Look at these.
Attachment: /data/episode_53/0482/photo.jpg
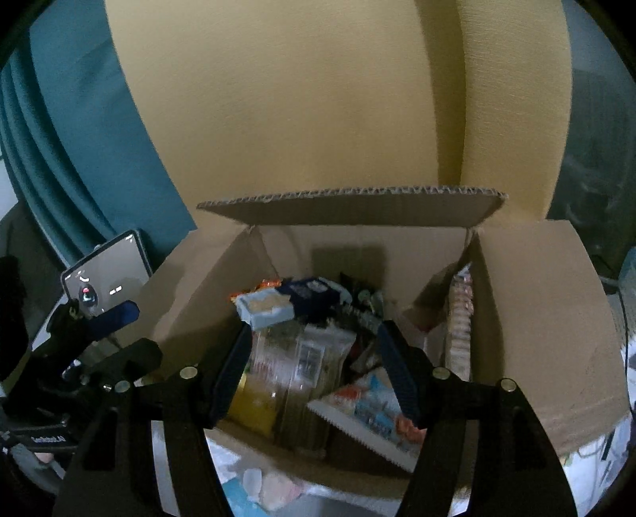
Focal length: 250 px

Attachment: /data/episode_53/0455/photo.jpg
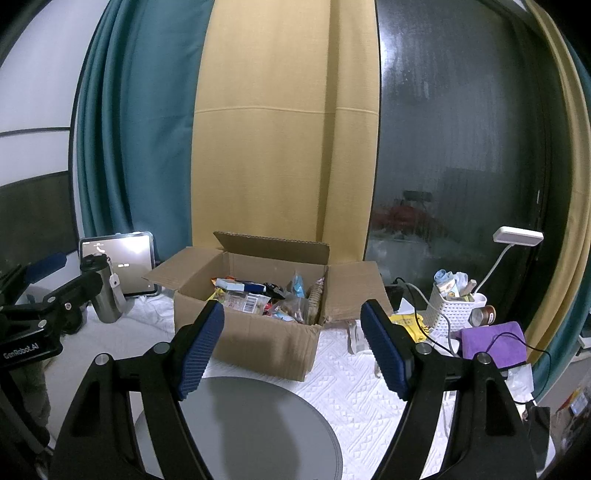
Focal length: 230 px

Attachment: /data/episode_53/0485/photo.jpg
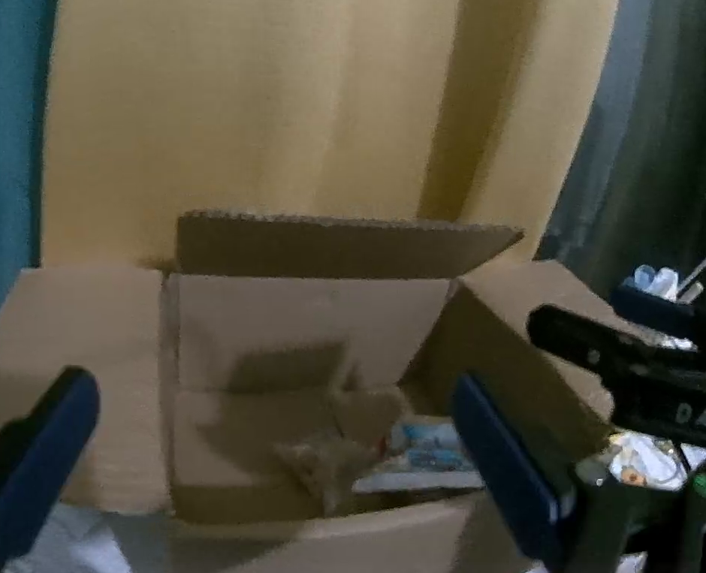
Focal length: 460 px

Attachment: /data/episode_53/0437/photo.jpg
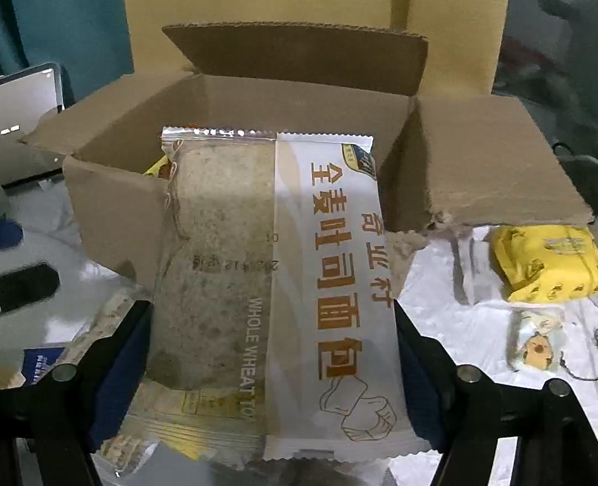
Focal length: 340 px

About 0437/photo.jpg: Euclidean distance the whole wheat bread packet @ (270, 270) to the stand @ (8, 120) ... 51.1 cm.
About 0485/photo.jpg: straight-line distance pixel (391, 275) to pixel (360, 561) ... 25.9 cm.
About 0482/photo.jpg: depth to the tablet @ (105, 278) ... 33.4 cm.
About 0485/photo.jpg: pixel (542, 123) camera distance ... 34.9 cm.
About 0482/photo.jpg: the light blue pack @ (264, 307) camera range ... 23.8 cm.
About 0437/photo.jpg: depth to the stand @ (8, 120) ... 34.8 cm.
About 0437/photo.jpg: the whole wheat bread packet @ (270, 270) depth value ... 11.4 cm.
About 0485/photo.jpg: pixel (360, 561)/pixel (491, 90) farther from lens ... Pixel (491, 90).
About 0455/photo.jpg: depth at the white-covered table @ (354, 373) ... 37.6 cm.
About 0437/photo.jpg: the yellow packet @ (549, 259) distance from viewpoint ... 25.3 cm.
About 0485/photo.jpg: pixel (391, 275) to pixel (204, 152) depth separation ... 11.5 cm.
